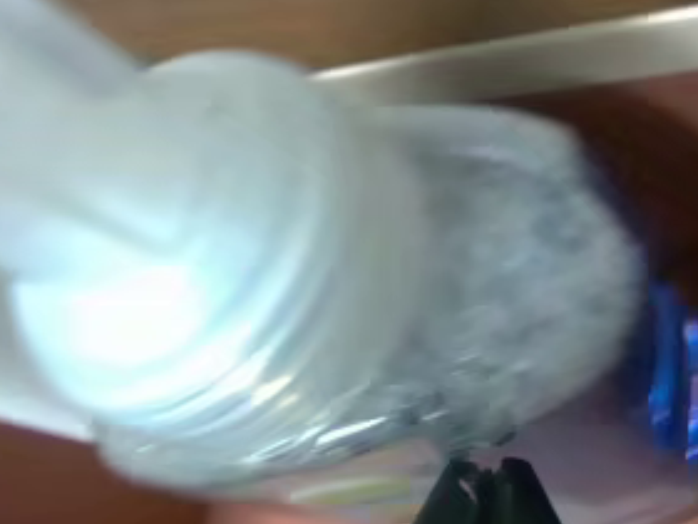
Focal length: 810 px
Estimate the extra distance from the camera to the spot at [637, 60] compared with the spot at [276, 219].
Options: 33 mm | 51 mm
33 mm

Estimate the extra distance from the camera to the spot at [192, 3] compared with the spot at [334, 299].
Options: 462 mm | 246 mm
246 mm

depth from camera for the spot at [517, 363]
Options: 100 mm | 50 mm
100 mm

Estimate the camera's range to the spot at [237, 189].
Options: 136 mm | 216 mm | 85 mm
85 mm

